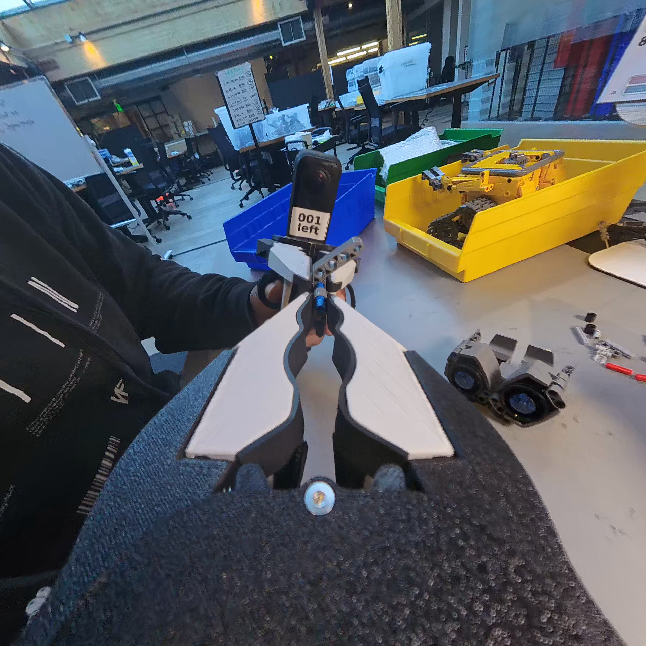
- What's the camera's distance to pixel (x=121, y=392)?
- 247 mm.
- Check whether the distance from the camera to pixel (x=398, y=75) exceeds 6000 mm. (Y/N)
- N.
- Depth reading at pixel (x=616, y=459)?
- 191 mm.
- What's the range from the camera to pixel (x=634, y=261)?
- 331 mm.
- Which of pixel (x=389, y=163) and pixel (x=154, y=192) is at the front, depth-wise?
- Pixel (x=389, y=163).
